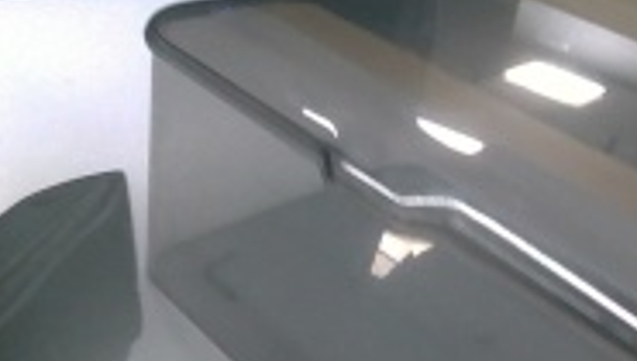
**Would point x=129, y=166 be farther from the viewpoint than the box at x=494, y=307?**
yes

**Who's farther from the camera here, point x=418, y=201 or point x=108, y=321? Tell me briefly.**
Comparing point x=108, y=321 and point x=418, y=201, the more distant object is point x=418, y=201.

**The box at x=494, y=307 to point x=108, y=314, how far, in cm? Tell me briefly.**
A straight line from the box at x=494, y=307 to point x=108, y=314 would be 10.3 centimeters long.

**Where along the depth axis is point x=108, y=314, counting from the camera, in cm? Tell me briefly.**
From the viewpoint of this photo, point x=108, y=314 is 8.9 centimeters away.

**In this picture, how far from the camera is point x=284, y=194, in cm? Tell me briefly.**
The range from the camera to point x=284, y=194 is 21.4 centimeters.

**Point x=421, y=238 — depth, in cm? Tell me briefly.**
Looking through the camera, point x=421, y=238 is about 17.9 centimeters away.

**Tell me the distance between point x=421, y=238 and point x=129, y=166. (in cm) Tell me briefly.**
A straight line from point x=421, y=238 to point x=129, y=166 would be 21.0 centimeters long.

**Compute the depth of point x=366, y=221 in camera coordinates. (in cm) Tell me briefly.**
Point x=366, y=221 has a depth from the camera of 19.2 centimeters.

